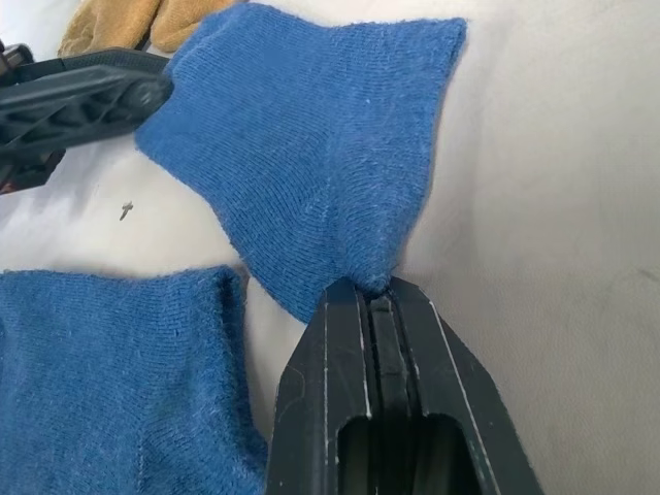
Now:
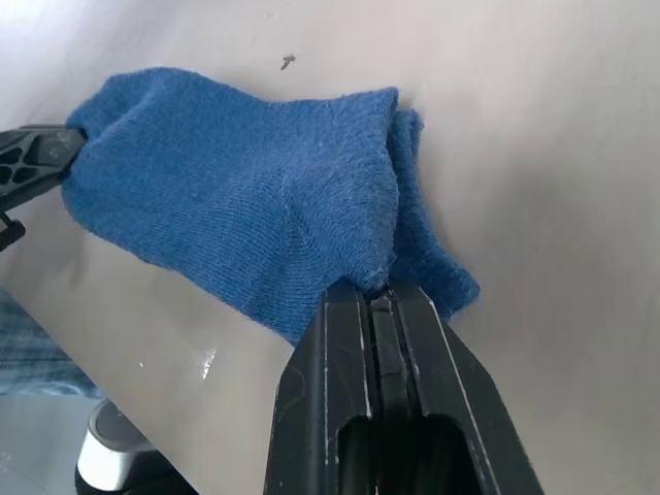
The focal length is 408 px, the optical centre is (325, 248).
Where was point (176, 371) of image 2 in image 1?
out of view
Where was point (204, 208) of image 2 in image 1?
moved
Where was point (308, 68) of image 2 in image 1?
[144, 218]
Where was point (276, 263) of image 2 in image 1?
moved
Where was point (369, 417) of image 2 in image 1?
on the gripper
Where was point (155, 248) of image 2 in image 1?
moved
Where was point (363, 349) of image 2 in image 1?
on the gripper
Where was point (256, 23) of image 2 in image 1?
[99, 170]
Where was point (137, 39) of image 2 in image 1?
out of view
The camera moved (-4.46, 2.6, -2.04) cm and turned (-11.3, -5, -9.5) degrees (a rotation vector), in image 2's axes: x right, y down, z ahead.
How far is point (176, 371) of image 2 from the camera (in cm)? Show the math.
Match in image 1: out of view, so can't triangulate
Depth by eye ≈ 16.9 cm
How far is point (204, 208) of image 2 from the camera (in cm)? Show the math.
Match in image 1: it moved, so can't triangulate
Depth by eye ≈ 13.3 cm
